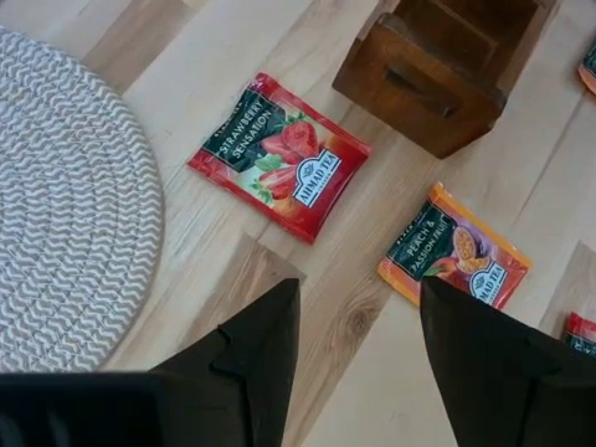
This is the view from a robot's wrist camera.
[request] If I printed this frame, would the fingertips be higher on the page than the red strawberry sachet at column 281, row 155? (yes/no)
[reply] No.
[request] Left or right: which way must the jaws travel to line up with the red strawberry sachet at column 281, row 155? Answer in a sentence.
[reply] Relative to the end effector, the red strawberry sachet at column 281, row 155 falls on the left.
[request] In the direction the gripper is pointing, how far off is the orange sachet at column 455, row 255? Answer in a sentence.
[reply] The forward distance from the fingertips along the approach axis to the orange sachet at column 455, row 255 is 11.2 centimetres.
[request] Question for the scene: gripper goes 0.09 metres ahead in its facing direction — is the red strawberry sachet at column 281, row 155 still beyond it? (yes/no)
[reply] yes
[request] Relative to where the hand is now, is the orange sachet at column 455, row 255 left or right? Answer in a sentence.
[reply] To reach the orange sachet at column 455, row 255, the hand has to go right.
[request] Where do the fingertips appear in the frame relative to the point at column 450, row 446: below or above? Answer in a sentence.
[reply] In the frame, the fingertips are above the point at column 450, row 446.
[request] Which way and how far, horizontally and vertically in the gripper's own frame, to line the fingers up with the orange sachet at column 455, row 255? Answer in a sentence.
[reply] To line the gripper up with the orange sachet at column 455, row 255 in its own frame, it should move 6.2 centimetres to the right and 3.7 centimetres down.
